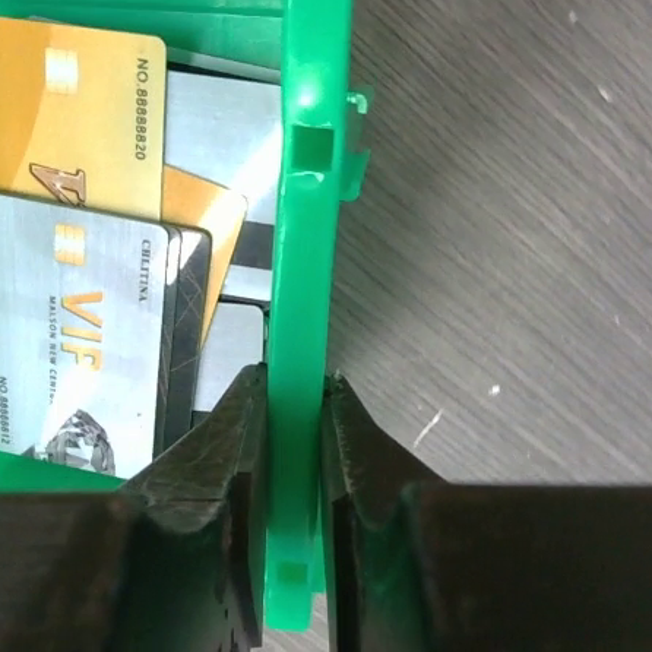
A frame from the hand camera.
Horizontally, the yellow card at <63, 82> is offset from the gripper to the left.
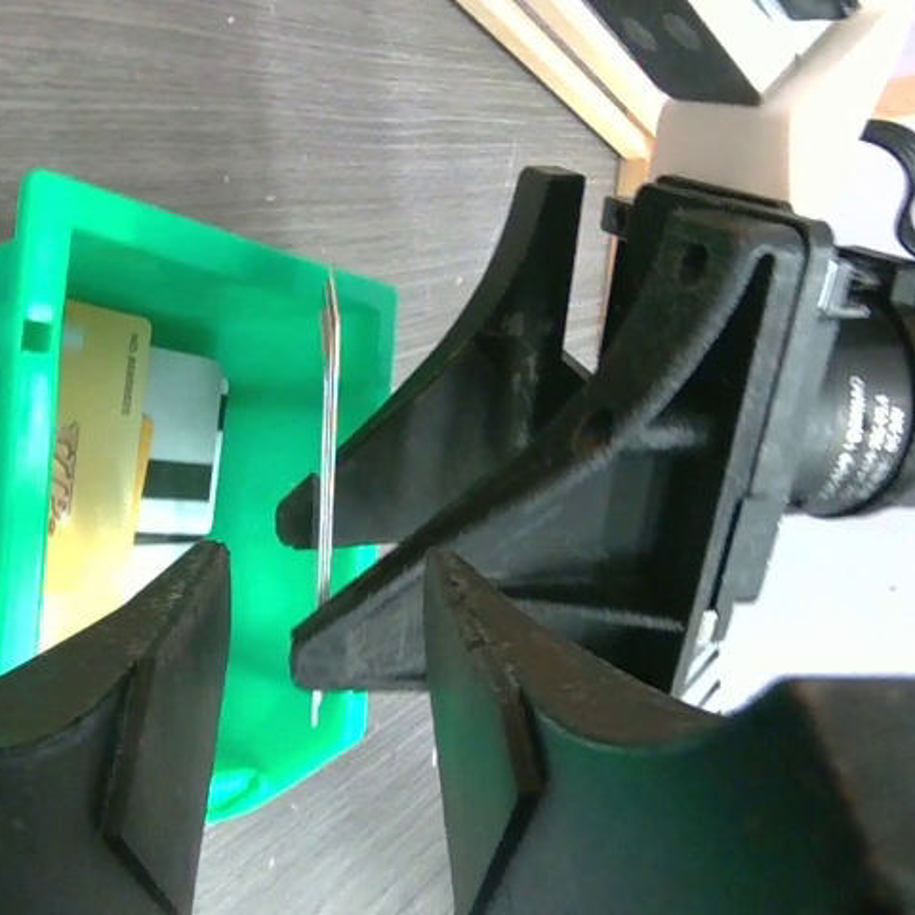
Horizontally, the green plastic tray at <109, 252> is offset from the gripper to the left.
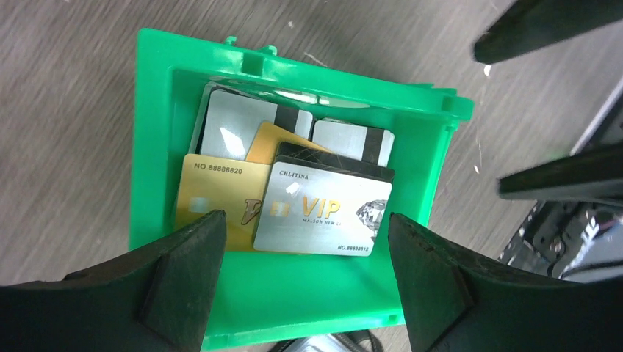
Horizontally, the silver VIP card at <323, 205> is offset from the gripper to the right.
